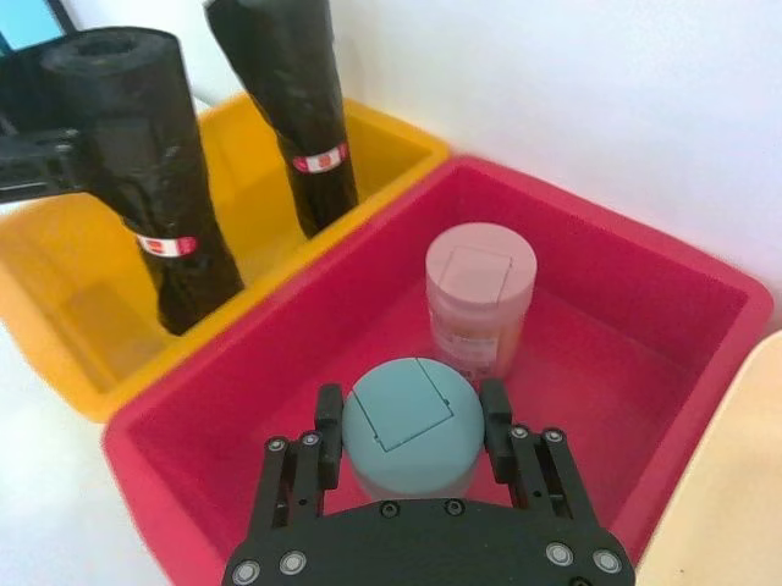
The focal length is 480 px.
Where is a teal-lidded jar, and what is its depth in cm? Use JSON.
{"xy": [409, 441], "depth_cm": 14.7}
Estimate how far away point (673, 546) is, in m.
0.208
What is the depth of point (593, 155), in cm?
24.5
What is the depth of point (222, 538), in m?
0.179
